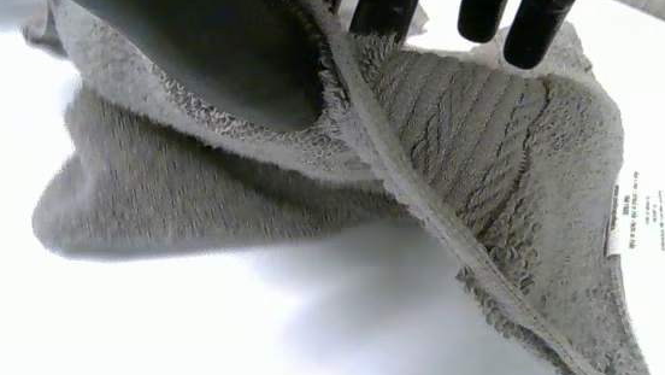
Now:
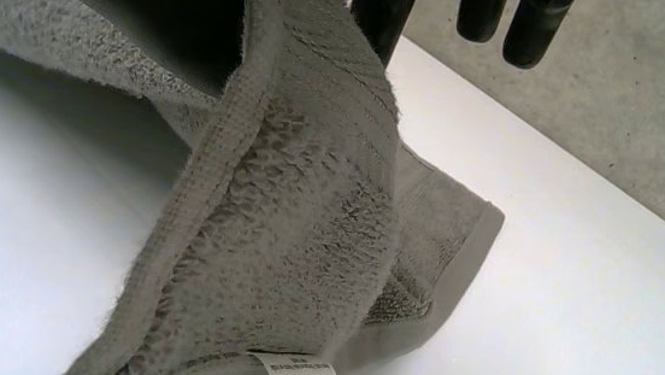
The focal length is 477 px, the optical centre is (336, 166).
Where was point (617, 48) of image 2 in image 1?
out of view
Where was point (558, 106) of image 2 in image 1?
out of view
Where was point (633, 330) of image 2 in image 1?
out of view
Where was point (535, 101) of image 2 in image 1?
out of view
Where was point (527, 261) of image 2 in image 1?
out of view
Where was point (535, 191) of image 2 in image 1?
out of view
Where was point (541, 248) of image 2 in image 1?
out of view
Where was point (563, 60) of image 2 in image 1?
out of view
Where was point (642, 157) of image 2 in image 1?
out of view
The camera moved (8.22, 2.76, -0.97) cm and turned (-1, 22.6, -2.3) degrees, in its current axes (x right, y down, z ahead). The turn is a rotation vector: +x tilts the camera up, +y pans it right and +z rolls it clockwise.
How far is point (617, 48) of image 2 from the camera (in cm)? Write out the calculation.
Match in image 1: out of view, so can't triangulate
Depth by eye ≈ 57.2 cm
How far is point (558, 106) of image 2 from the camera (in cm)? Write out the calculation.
Match in image 1: out of view, so can't triangulate
Depth by eye ≈ 62.7 cm
